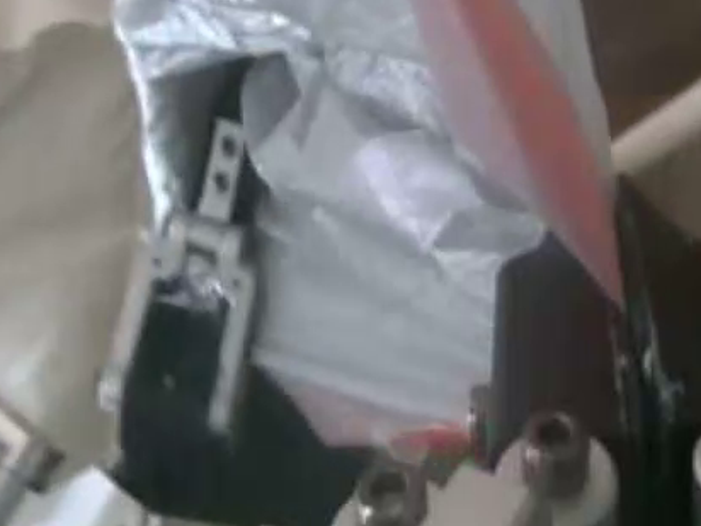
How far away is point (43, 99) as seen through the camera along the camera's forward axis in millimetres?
507

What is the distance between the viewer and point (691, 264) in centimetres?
11.6

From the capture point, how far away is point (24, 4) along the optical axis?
49.7cm

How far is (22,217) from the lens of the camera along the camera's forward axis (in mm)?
507
